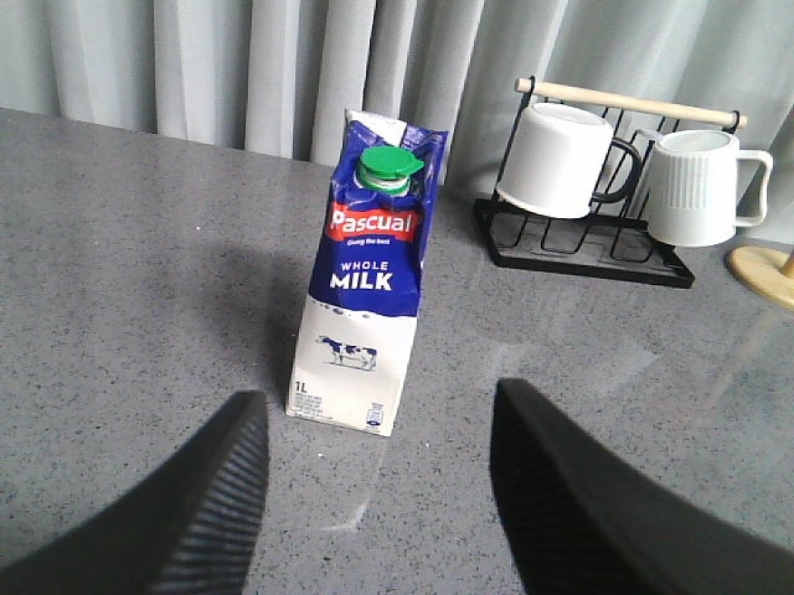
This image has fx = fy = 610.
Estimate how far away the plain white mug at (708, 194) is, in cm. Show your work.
Actual span ≈ 11.7 cm
Endpoints: (705, 246), (713, 130)
Span in the image = √((713 − 705)² + (246 − 130)²) = 116 px
Distance from the camera = focal length × actual span ÷ span in the image = 610 × 11.7 ÷ 116 = 61.5 cm
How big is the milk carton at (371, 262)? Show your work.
Actual span ≈ 20.6 cm
Endpoints: (337, 424), (401, 122)
Span in the image = √((401 − 337)² + (424 − 122)²) = 309 px
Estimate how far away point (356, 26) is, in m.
0.697
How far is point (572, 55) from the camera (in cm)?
74.2
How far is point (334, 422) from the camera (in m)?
0.418
